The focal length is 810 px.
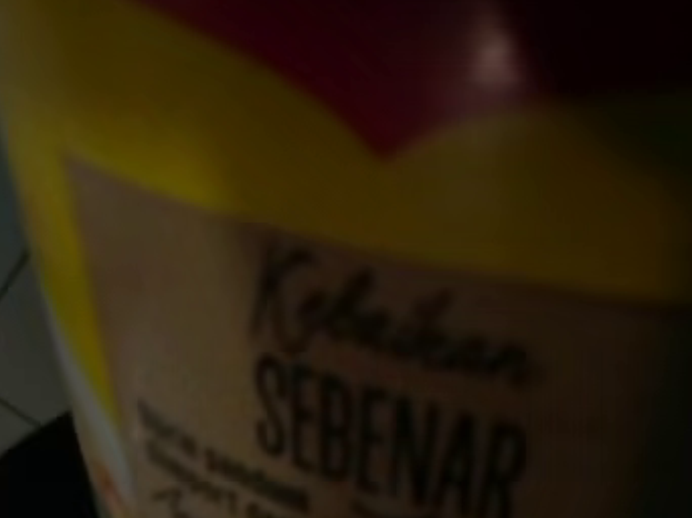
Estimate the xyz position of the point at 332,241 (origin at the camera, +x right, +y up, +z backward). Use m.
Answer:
(-0.001, 0.001, -0.054)

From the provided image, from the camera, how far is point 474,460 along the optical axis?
0.183ft

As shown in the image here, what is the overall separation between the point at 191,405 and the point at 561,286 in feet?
0.10

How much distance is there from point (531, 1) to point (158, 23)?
0.92 inches

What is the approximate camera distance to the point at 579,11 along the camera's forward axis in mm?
46

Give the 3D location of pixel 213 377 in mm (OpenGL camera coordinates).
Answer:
(-10, -9, -61)

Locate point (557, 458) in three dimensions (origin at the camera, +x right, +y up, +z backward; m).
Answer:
(0.015, -0.014, -0.054)

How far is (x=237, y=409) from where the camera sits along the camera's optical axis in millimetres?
61

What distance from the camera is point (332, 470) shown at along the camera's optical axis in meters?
0.06

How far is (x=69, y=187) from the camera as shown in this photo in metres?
0.06

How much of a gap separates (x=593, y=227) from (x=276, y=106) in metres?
0.02

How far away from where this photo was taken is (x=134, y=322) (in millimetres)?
63

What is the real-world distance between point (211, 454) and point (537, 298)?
0.03 m

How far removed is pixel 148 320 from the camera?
6.2cm

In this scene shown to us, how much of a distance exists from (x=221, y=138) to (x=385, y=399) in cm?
2.1

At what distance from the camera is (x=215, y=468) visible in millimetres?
64

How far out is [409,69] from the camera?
0.162 ft
